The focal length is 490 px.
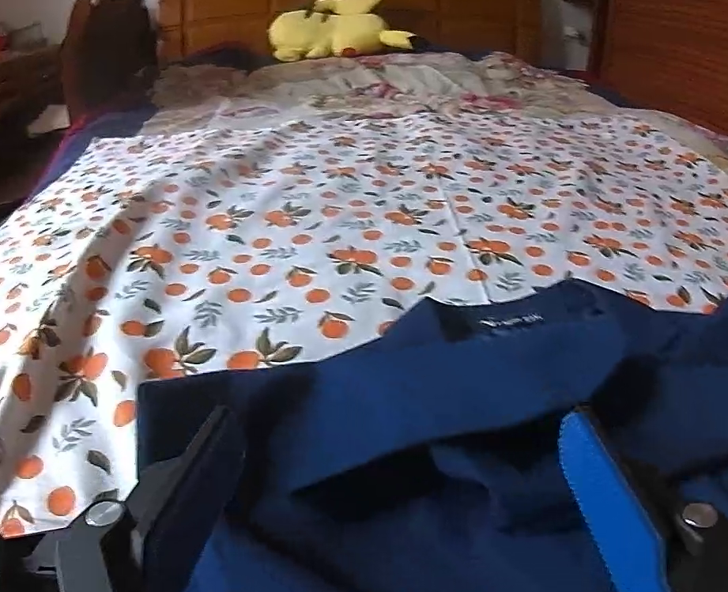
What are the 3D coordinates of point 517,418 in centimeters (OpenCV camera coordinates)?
(6.8, 5.5, 20.5)

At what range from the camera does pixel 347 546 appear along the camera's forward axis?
19.8cm

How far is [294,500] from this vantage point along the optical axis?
0.216 metres

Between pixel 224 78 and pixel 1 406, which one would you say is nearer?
pixel 1 406

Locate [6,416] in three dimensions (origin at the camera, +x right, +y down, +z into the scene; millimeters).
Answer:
(-246, 82, 259)

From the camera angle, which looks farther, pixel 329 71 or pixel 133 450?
pixel 329 71

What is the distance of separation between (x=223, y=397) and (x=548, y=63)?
217.4cm

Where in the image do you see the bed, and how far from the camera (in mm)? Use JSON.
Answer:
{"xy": [326, 197], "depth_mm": 603}

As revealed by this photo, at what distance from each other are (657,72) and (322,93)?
1036mm

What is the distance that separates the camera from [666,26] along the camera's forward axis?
110.0 cm

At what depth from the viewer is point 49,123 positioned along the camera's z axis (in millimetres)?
1223

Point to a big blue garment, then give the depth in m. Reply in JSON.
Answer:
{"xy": [484, 466], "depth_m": 0.196}

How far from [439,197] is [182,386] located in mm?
470

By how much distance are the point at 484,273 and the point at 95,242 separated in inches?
15.36

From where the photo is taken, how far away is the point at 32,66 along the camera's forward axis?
1.304m

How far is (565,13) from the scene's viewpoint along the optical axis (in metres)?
1.763

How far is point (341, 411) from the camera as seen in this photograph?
0.236 meters

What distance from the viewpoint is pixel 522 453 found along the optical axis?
203mm

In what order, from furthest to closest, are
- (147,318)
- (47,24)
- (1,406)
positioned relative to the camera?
1. (47,24)
2. (147,318)
3. (1,406)
